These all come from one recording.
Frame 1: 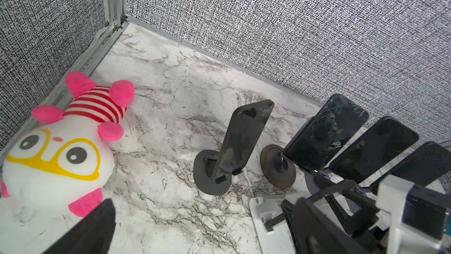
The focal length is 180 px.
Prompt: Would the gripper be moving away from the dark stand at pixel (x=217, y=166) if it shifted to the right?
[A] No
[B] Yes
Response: A

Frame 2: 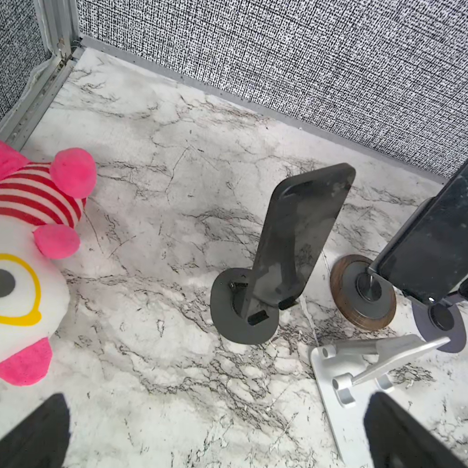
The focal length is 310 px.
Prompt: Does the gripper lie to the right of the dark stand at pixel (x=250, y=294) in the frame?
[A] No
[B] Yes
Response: A

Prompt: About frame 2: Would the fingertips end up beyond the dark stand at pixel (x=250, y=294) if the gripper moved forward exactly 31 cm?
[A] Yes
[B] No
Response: A

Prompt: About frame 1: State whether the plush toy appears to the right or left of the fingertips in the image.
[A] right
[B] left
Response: B

